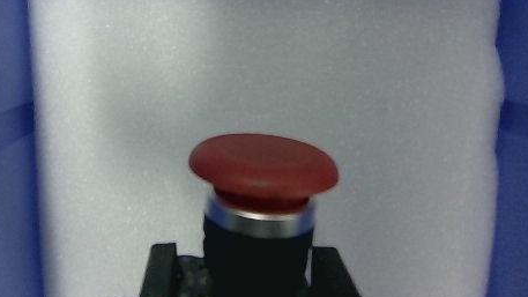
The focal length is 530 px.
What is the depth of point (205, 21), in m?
0.203
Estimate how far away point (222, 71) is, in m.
0.205
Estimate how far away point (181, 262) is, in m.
0.151
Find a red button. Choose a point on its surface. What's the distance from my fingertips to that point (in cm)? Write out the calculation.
Where the fingertips would meet: pixel (251, 275), depth ≈ 16.0 cm
Red button: pixel (261, 173), depth ≈ 14.1 cm
Ahead = object depth - fingertip depth = 14.1 - 16.0 = -1.9 cm
Right of the fingertips ≈ 0.1 cm
Down from the fingertips ≈ -3.4 cm
Distance = sqrt(ahead^2 + right^2 + down^2) = sqrt((-1.9)^2 + 0.1^2 + (-3.4)^2) = 3.9 cm
